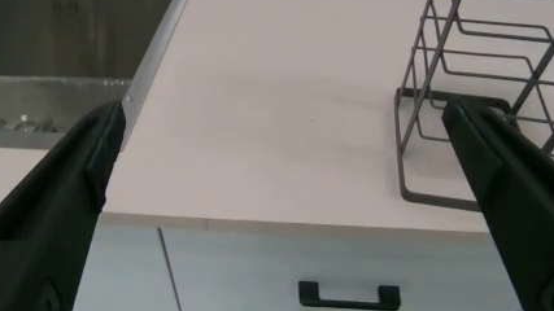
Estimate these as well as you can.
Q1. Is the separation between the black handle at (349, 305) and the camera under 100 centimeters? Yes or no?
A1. Yes

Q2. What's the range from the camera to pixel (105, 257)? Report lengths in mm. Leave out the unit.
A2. 404

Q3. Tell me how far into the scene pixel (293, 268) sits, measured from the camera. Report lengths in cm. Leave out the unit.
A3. 41.2

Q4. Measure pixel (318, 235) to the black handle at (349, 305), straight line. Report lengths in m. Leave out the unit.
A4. 0.126

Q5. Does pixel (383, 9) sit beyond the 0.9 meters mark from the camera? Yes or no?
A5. No

